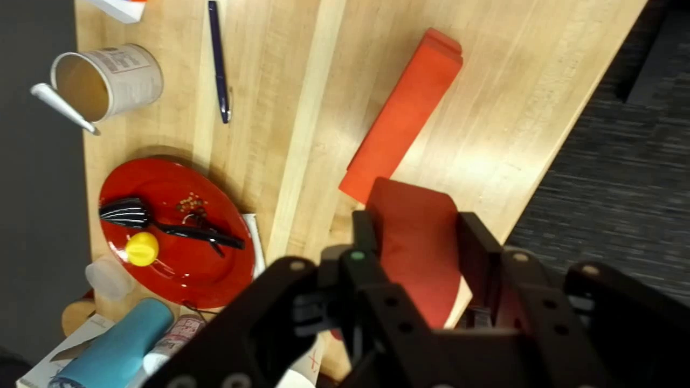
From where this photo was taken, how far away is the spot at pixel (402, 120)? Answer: 324 mm
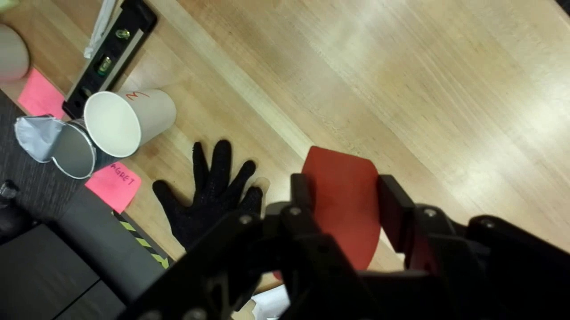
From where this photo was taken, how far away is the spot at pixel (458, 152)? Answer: 361 mm
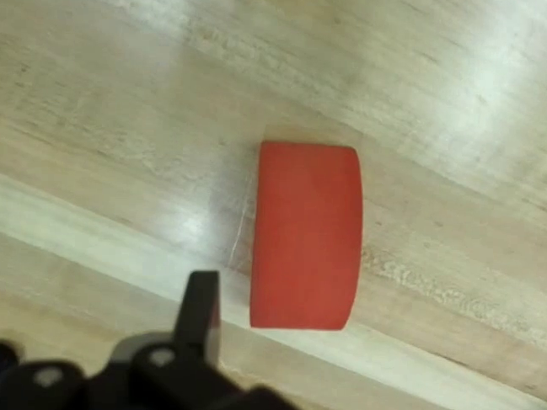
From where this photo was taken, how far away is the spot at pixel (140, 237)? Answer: 255 mm
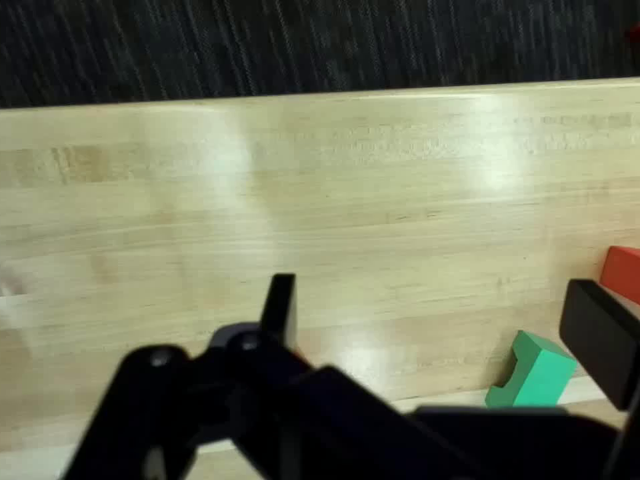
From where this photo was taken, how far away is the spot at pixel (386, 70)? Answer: 1297 mm
